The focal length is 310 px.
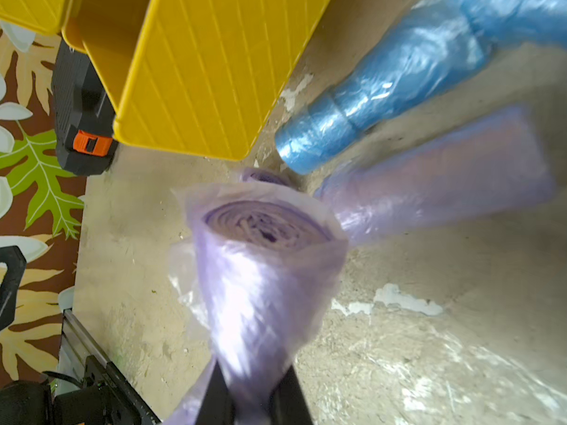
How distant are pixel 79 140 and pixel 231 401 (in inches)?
19.89

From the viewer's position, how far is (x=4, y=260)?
0.204 m

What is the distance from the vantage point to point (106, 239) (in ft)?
1.675

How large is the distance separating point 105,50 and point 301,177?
5.89 inches

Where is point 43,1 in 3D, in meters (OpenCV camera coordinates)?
(-0.126, -0.103, 0.145)

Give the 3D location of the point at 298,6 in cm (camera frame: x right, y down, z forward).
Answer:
(0.6, -7.9, 12.4)

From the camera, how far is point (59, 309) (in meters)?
0.642

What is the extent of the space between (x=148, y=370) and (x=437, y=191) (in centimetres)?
37.8

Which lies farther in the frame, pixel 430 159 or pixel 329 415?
pixel 329 415

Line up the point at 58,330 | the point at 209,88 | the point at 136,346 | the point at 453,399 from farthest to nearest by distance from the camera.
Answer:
the point at 58,330 > the point at 136,346 > the point at 453,399 > the point at 209,88

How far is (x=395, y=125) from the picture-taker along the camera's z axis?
0.189m

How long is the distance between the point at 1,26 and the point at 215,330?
783 millimetres

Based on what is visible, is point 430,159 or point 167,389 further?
point 167,389

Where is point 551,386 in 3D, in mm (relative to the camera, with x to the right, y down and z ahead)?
(107, 65, 146)

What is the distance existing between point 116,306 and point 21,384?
13.2cm

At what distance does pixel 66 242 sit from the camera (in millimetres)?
644

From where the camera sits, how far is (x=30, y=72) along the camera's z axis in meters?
0.573

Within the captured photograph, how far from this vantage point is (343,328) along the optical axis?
205 mm

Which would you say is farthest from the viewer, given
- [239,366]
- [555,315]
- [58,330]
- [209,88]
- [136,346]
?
[58,330]

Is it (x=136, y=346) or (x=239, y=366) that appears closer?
(x=239, y=366)

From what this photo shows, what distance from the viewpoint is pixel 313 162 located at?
200 mm

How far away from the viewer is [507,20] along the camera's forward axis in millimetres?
134

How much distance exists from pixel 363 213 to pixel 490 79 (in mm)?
86
